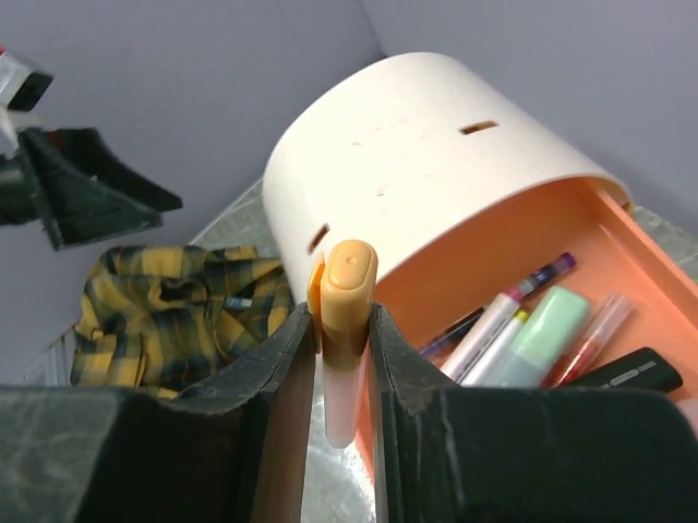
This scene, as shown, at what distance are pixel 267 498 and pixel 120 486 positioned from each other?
4.9cm

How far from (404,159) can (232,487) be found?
20.9cm

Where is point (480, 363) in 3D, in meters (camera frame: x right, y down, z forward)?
(0.069, 0.059, 0.241)

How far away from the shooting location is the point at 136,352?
1.909 ft

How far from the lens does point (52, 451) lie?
0.102 ft

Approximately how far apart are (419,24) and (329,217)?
43.2cm

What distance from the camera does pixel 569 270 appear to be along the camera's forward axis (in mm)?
249

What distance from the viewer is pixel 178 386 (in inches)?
21.82

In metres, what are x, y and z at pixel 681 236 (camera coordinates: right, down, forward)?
(0.301, -0.021, 0.394)

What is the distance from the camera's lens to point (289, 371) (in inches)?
3.84

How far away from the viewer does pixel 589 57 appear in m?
0.358

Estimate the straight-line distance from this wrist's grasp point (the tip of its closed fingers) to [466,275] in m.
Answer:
0.122

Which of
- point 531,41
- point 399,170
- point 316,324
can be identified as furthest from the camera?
point 531,41

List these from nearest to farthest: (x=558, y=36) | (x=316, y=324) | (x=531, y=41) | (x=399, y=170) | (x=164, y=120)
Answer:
(x=316, y=324)
(x=399, y=170)
(x=558, y=36)
(x=531, y=41)
(x=164, y=120)

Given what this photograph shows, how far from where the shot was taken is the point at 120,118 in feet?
1.950

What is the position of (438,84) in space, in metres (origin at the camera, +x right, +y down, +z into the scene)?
(0.054, -0.115, 0.281)

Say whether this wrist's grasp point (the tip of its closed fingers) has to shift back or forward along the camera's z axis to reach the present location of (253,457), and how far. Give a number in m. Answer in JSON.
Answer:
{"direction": "back", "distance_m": 0.079}

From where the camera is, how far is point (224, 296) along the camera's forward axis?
51.2 centimetres

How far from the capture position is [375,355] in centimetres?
10.3

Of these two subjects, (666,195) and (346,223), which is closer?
(346,223)

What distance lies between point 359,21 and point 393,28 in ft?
0.253

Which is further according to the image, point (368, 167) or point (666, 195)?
point (666, 195)

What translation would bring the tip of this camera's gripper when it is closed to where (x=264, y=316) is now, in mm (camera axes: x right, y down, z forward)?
(-111, 53, 387)

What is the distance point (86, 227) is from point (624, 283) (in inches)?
15.95

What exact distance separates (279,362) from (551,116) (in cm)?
46.4

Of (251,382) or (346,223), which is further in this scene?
(346,223)

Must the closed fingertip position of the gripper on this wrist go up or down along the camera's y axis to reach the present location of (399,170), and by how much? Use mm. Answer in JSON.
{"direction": "up", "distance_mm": 69}
